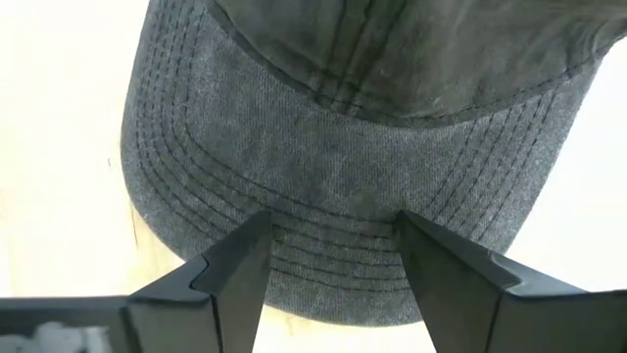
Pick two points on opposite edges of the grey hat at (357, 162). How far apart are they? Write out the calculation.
True size ≈ 14.6 cm
Edge pixels: (122, 162), (553, 162)
Apparent size = 553 − 122 = 431 px
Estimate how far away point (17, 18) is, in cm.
12.0
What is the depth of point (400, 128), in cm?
9.8
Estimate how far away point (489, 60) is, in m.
0.091
